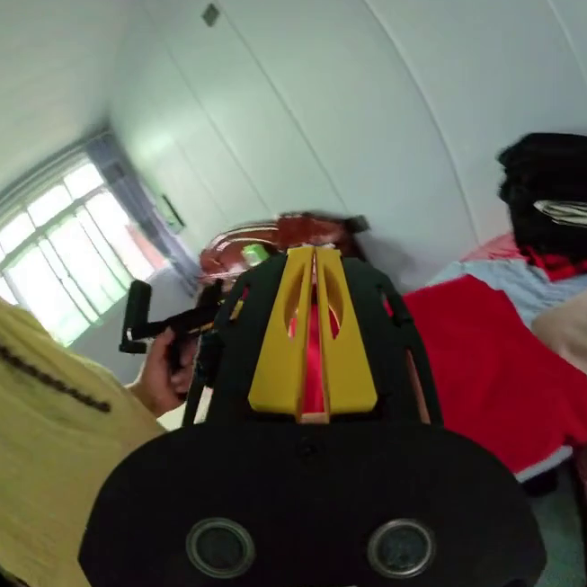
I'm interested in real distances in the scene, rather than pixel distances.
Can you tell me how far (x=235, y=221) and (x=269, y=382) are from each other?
1.801 metres

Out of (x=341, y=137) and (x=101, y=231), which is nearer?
(x=341, y=137)

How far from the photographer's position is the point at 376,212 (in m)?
1.036

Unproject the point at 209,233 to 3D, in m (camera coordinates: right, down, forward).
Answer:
(-0.754, -0.516, 2.104)

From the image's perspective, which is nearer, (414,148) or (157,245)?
(414,148)

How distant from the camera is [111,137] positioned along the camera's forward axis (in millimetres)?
2000

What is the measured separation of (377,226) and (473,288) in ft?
2.310

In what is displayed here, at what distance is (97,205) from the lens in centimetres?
220.8

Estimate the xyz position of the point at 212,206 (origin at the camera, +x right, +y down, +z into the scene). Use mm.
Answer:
(-635, -648, 1776)

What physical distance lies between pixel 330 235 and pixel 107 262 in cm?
256.4

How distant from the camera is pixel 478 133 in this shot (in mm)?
545

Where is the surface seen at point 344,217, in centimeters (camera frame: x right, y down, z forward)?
(25.0, -37.3, 116.0)

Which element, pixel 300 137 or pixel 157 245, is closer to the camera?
pixel 300 137

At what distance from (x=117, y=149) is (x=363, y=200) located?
278.2 cm

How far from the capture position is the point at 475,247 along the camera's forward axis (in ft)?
2.776

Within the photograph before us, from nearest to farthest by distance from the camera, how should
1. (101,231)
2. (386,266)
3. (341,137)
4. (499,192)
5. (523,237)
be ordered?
(523,237) < (499,192) < (341,137) < (386,266) < (101,231)

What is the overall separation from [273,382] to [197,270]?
9.726 ft

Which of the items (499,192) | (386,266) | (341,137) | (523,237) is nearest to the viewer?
(523,237)

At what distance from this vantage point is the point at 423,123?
0.637 metres

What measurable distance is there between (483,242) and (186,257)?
9.141ft

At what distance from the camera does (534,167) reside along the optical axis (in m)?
0.377

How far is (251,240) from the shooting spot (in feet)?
5.761

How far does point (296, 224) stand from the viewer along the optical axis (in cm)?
136.5
